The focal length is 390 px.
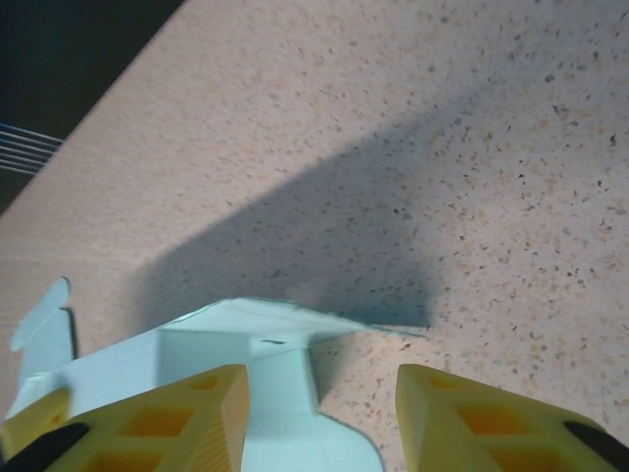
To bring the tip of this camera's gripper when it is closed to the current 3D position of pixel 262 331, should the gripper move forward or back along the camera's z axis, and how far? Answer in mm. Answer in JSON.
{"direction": "forward", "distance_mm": 98}

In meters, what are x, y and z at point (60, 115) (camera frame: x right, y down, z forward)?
(-0.323, -0.157, 0.482)

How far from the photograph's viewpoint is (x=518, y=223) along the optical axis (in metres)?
0.18

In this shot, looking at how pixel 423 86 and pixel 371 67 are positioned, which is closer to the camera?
pixel 423 86

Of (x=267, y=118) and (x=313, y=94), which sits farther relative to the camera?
(x=267, y=118)

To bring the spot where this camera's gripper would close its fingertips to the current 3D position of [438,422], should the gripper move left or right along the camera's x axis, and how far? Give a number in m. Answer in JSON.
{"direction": "right", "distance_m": 0.019}

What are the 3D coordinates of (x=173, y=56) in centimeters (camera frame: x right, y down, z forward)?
(-13.9, -17.9, 37.2)

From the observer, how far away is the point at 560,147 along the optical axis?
0.550 feet

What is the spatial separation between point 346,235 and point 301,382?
96 millimetres

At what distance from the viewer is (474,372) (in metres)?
0.18

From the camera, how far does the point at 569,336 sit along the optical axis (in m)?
0.16

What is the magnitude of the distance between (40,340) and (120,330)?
0.745ft

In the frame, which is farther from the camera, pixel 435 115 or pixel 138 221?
pixel 138 221

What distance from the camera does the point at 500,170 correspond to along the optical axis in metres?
0.18

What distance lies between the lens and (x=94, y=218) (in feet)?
1.49

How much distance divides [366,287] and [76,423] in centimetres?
17.3

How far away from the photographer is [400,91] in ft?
0.71

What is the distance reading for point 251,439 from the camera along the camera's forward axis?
24.9 centimetres

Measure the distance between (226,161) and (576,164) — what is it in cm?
23.6

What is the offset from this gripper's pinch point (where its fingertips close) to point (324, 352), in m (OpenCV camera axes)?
(0.004, 0.035, 0.144)

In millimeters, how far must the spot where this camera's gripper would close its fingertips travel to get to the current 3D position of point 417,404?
26

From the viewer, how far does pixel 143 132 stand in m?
0.40

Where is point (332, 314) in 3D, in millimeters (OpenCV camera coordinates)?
(10, 45, 235)

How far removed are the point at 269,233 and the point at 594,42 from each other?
20.4 cm

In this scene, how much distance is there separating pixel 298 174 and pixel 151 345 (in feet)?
0.47

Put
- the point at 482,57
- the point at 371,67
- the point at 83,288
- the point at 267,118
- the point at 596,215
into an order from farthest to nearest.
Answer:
the point at 83,288 → the point at 267,118 → the point at 371,67 → the point at 482,57 → the point at 596,215

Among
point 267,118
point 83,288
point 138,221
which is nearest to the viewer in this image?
point 267,118
